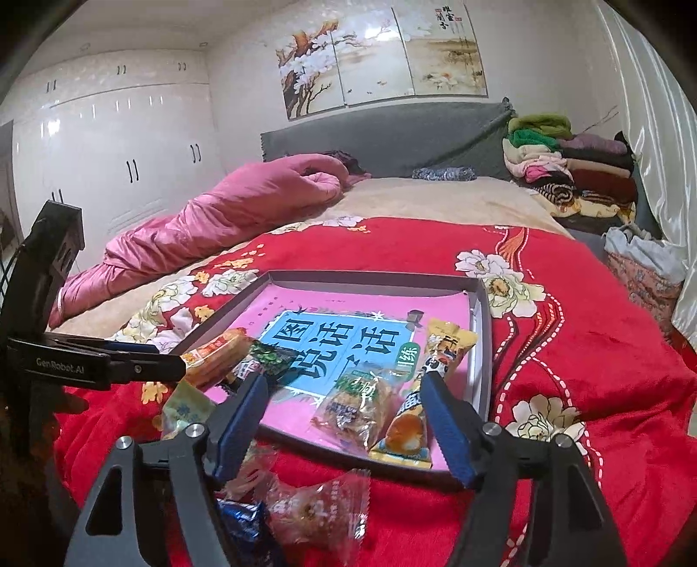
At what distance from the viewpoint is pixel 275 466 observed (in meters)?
0.152

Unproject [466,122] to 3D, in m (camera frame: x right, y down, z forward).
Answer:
(0.873, -1.318, 1.454)

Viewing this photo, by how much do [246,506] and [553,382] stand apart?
0.220m

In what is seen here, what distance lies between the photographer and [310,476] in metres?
0.142

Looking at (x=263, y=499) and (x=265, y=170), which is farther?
(x=265, y=170)

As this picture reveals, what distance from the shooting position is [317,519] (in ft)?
0.346

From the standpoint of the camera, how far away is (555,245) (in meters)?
0.399

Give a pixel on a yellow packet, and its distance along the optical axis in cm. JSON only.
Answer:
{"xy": [408, 432], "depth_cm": 14.5}

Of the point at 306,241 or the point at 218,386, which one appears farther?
the point at 306,241

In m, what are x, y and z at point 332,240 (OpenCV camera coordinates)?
(-0.028, -0.135, 0.549)

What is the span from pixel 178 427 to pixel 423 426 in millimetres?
183

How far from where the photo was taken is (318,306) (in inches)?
13.29

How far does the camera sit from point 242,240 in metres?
0.783

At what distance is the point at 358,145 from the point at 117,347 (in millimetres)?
2130

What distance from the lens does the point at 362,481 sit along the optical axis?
0.409 feet

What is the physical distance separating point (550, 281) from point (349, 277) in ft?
0.930

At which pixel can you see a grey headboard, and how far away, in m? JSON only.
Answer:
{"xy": [392, 135], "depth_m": 1.713}

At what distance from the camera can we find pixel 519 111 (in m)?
1.236

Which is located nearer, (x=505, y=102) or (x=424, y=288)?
(x=424, y=288)

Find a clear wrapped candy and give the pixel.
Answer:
(316, 506)

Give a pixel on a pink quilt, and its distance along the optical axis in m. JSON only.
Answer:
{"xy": [226, 209], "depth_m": 0.731}
